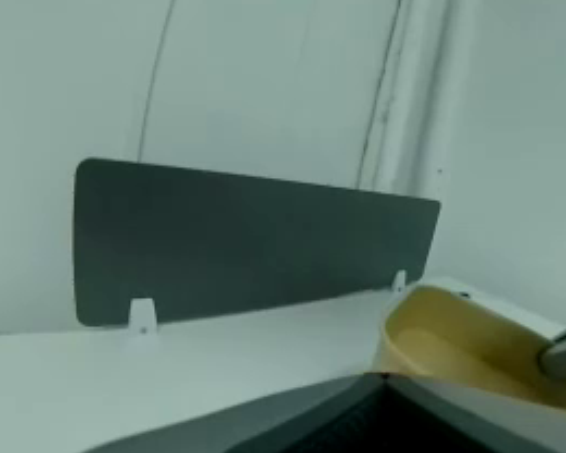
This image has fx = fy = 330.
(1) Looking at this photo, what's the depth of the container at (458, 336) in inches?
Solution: 9.0
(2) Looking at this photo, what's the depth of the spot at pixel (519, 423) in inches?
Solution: 2.1
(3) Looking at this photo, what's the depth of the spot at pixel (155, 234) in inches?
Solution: 18.9
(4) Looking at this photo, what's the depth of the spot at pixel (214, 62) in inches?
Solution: 22.3
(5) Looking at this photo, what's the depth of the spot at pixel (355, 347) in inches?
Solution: 21.3
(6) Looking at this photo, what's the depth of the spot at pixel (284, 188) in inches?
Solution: 22.1
